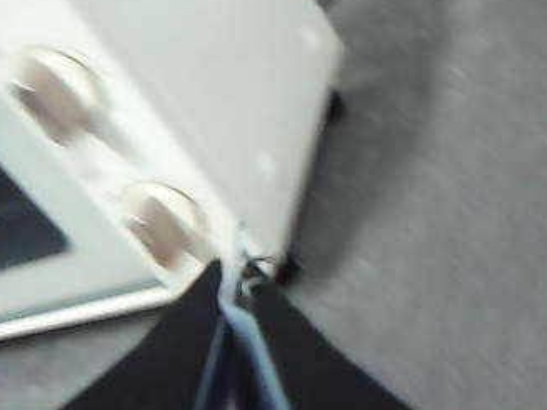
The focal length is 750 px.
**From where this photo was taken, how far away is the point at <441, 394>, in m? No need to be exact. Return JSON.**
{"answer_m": 0.30}

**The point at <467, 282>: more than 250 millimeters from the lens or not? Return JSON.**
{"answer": true}

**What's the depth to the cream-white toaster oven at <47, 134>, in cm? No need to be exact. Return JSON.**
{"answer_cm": 30}

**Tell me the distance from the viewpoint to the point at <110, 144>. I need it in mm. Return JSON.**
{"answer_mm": 321}

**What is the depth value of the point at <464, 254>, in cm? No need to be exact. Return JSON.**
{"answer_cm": 34}

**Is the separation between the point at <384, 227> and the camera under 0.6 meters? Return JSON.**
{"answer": true}

